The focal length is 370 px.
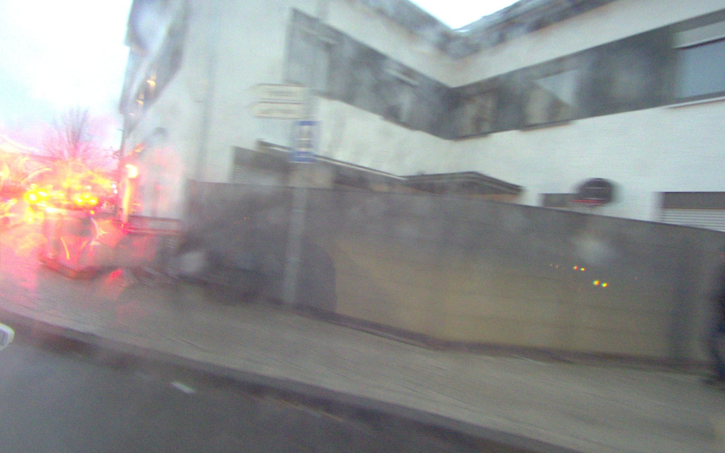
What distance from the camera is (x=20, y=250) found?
33.1ft

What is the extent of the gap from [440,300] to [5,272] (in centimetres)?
787

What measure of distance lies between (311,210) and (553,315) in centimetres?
376

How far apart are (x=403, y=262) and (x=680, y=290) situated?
3.94 metres

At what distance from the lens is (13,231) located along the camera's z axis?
1488 cm

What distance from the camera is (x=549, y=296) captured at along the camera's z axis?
505cm

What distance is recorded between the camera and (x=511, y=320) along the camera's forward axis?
498 cm

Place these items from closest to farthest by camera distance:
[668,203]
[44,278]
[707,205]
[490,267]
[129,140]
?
[490,267] < [44,278] < [707,205] < [668,203] < [129,140]

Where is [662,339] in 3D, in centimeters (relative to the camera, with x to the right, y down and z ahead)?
(420, 140, 526)

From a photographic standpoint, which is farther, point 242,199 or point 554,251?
point 242,199

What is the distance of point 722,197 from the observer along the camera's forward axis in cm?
694

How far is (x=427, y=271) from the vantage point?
5017mm

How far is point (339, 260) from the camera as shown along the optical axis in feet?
18.7

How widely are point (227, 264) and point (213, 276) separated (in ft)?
2.73

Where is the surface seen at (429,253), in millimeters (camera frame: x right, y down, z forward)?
(889, 218, 5037)

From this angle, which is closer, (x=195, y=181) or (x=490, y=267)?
(x=490, y=267)

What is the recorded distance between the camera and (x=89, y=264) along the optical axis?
6.83 metres

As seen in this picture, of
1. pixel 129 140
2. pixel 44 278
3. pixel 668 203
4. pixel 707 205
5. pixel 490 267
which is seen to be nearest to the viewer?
pixel 490 267

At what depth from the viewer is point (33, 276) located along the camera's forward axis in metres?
6.70

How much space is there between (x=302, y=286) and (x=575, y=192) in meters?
7.05

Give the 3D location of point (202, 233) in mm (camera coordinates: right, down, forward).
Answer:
(-3166, -56, 7290)

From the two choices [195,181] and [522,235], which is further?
[195,181]

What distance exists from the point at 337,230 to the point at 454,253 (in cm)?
183
